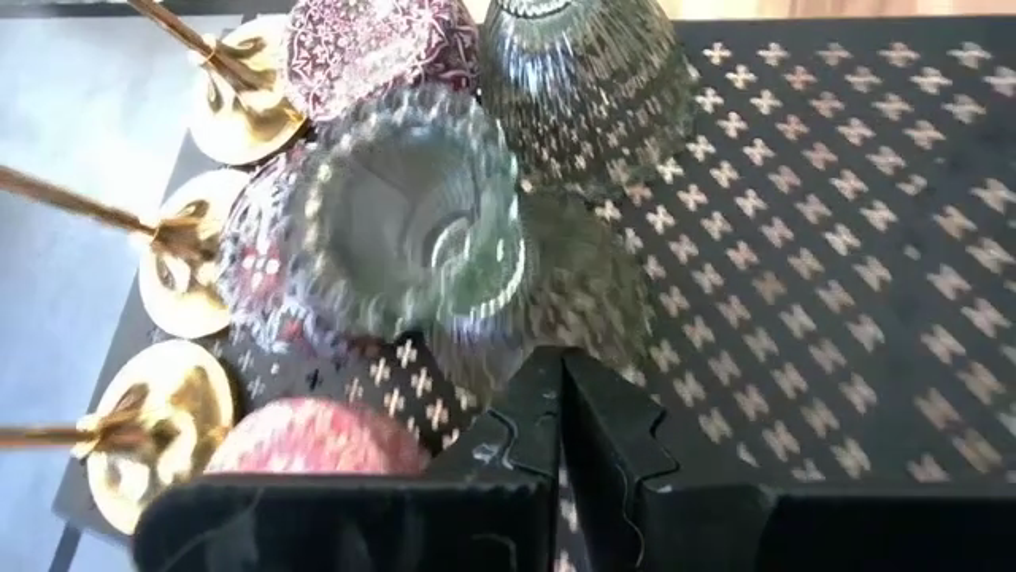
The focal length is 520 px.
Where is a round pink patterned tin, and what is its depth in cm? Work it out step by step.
Location: (305, 436)
Endpoints: (228, 435), (413, 437)
Size in pixels = √((413 − 228)² + (437 − 435)²) = 185 px
Real size ≈ 4.4 cm
Depth = focal length × real size / size in pixels = 520 × 4.4 / 185 = 12.4 cm
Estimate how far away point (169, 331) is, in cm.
18.2
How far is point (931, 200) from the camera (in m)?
0.120
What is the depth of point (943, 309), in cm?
11.5
